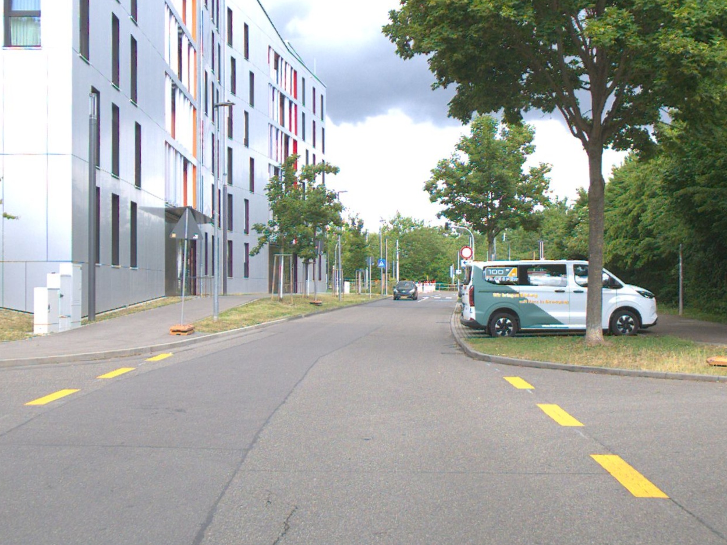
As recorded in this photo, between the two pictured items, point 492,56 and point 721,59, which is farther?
point 492,56

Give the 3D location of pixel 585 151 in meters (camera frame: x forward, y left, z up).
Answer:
(18.92, -4.46, 2.32)

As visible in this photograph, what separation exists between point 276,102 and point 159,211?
3451cm

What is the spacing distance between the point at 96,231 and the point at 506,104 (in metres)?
12.2

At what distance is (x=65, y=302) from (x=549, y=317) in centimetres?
1211

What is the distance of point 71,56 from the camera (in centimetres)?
2588

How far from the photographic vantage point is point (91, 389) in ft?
42.4

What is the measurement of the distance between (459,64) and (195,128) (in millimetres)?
31684

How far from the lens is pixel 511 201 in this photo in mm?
43542

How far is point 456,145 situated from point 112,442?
123ft

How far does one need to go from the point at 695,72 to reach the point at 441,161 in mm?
30855

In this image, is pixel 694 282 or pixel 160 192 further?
pixel 160 192

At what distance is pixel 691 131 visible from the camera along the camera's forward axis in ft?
59.3

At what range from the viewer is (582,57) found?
1930 centimetres

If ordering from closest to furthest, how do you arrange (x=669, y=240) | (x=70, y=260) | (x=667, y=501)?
(x=667, y=501), (x=70, y=260), (x=669, y=240)

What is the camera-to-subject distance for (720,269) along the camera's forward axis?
32.3 meters

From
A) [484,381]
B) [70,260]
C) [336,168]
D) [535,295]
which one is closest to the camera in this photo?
[484,381]

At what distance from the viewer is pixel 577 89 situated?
2137cm

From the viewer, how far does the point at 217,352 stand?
19809 millimetres

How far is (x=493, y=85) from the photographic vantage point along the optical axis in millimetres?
19461

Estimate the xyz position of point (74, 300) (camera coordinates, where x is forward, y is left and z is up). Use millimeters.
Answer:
(23672, 7299, -664)

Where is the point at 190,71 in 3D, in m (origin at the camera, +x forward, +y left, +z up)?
(45.33, 8.39, 9.27)

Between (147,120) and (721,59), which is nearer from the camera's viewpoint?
(721,59)
